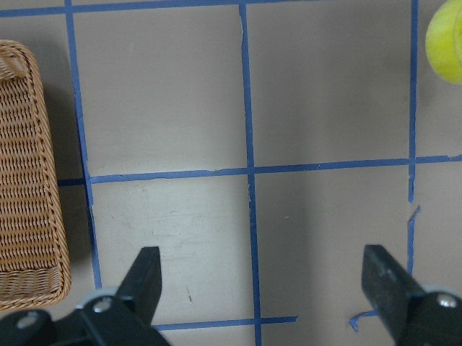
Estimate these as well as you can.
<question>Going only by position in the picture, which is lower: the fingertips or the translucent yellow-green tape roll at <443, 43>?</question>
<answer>the fingertips</answer>
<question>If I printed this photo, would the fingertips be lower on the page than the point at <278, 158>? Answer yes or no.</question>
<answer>yes</answer>
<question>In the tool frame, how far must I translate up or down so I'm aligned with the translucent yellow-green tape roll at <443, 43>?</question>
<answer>13.6 cm up</answer>
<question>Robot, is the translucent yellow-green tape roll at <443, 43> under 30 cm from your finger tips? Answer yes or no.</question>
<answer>no</answer>
